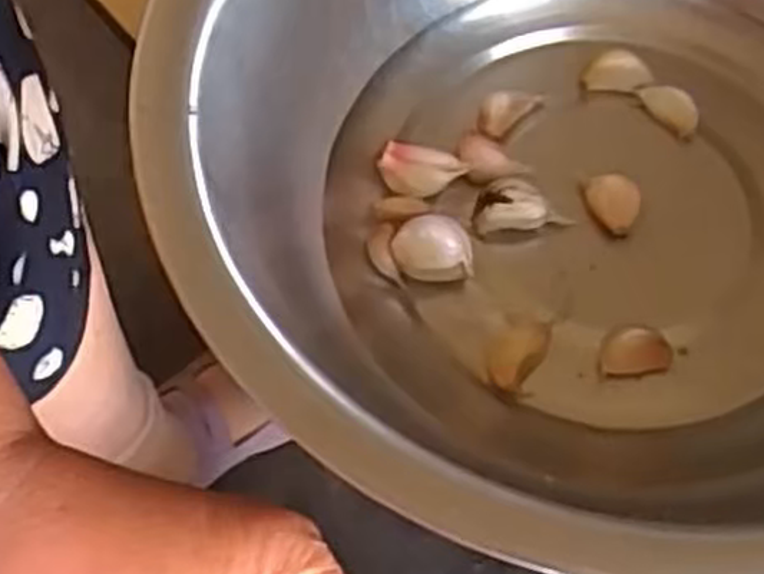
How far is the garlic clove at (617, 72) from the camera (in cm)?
37.3
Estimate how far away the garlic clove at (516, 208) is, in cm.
34.2
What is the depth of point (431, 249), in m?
0.321
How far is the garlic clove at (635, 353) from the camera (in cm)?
32.2
